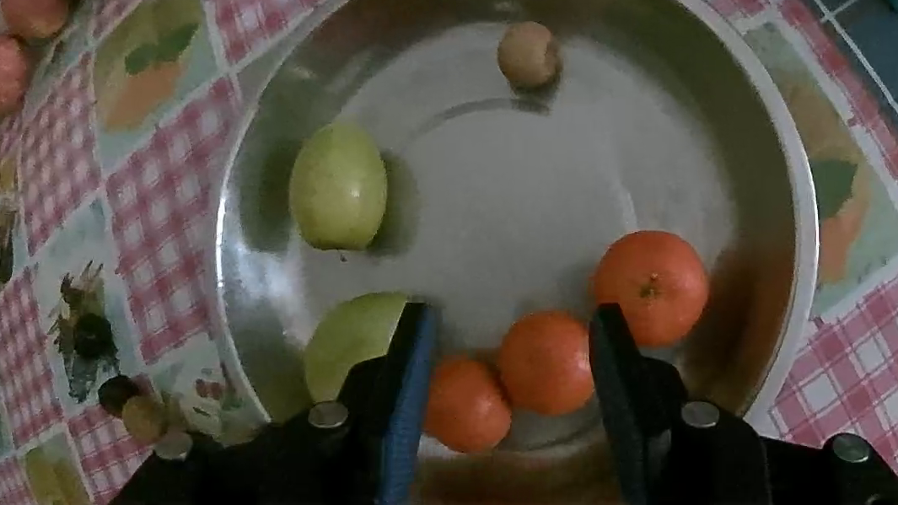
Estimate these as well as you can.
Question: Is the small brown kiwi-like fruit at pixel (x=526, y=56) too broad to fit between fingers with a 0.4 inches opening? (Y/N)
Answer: Y

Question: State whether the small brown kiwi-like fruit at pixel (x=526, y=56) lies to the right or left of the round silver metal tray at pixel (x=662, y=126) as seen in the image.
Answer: Left

